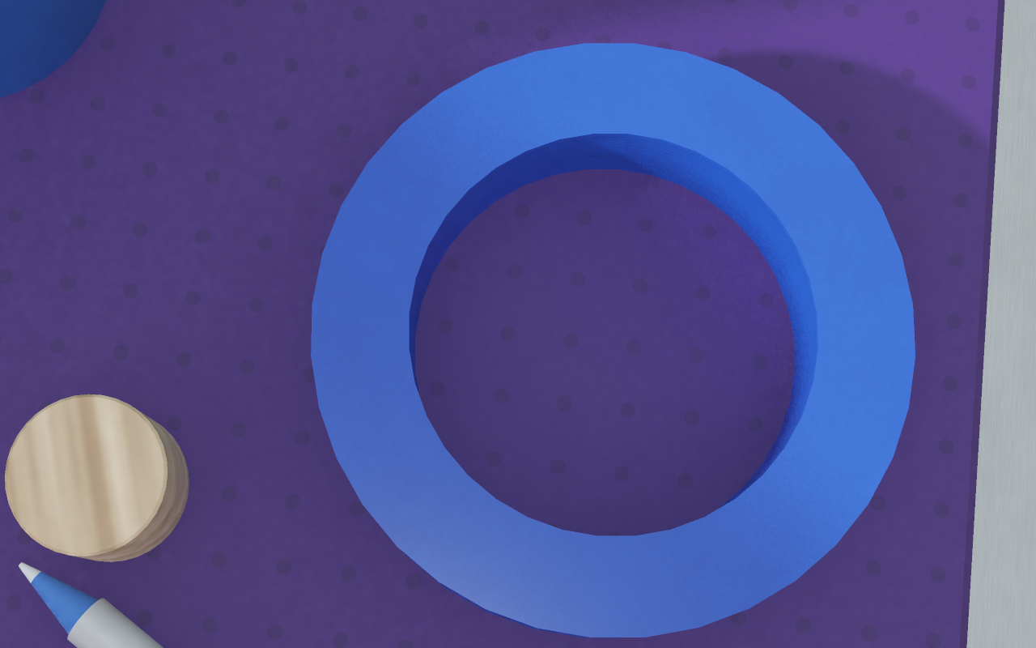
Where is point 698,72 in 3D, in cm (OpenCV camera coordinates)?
(3.4, -4.8, 31.4)

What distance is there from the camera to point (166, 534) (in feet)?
1.038

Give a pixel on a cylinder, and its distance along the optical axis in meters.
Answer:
(96, 479), 0.299 meters

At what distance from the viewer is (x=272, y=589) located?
31.8cm

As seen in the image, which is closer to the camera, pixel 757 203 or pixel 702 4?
pixel 757 203

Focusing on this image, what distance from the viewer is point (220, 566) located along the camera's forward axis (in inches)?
12.54

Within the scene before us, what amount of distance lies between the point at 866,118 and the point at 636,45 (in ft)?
0.181

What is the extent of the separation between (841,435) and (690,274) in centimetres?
4.9

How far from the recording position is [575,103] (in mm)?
312

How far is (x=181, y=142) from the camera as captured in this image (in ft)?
1.097

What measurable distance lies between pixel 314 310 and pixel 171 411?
4.2 cm

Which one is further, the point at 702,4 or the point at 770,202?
the point at 702,4

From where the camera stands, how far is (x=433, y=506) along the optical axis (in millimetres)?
297

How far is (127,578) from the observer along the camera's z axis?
1.042 ft

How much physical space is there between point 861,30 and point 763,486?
4.07 inches

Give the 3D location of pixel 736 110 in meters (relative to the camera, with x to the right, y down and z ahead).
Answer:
(0.042, -0.041, 0.312)

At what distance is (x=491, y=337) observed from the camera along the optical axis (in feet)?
1.075

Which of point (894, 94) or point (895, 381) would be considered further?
point (894, 94)
